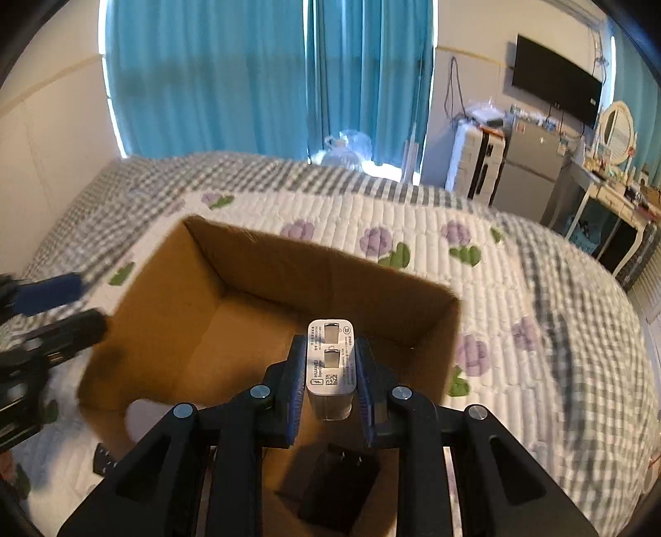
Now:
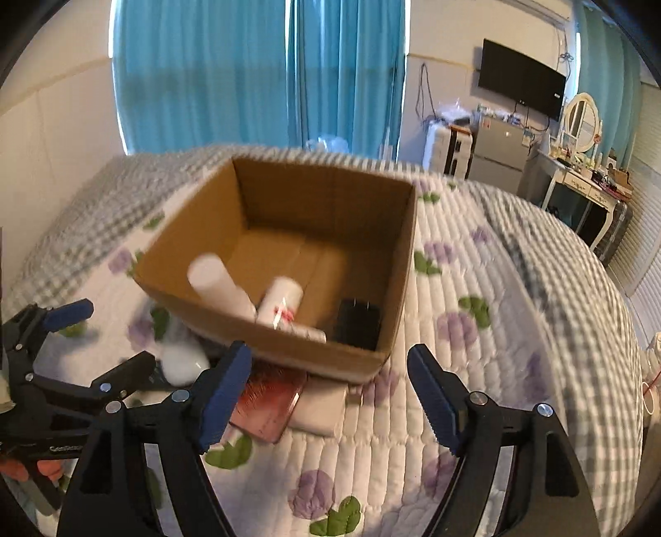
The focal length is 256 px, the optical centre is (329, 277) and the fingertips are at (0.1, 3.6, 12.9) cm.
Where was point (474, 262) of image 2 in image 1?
[510, 380]
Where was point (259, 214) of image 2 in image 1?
[234, 283]
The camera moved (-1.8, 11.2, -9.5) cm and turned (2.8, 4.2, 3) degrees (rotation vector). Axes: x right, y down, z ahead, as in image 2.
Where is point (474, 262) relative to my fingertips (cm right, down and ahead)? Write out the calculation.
Match in image 1: (510, 380)
Lens distortion: too large to triangulate
Depth by eye: about 28.4 cm
Right of the camera: about 18.2 cm
Down from the camera: about -1.9 cm
From the fingertips = (right, down, depth) - fingertips = (18.2, -1.9, 28.4) - (0.1, 3.6, 12.9) = (18.1, -5.5, 15.5) cm
If I closed now, would that point be between the fingertips? no
